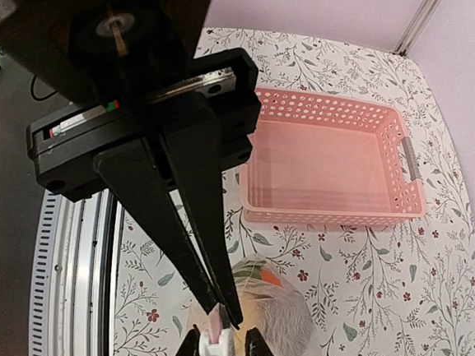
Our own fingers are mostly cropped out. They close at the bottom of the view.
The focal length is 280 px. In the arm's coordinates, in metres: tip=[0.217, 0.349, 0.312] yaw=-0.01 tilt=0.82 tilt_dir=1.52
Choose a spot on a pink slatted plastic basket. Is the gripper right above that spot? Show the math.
Pink slatted plastic basket: pixel (323, 164)
Going straight down, the gripper lands at: (214, 312)
Error right in the picture ≈ 0.193 m
Error up in the picture ≈ 0.231 m
Picture right, in the arm's axes = (cos(yaw), sin(yaw)) = (cos(-0.01), sin(-0.01)) = (1.000, -0.010)
Picture up, in the arm's axes = (-sin(yaw), cos(yaw)) = (0.010, 1.000)
Move = error right × picture right + error up × picture up = 0.193 × (1.000, -0.010) + 0.231 × (0.010, 1.000) = (0.195, 0.229) m
Target = tip + move = (0.217, 0.349) + (0.195, 0.229) = (0.412, 0.578) m
Distance to move = √(0.195² + 0.229²) = 0.301 m
Lined up (within 0.02 m)? 0.301 ≥ 0.02, so no
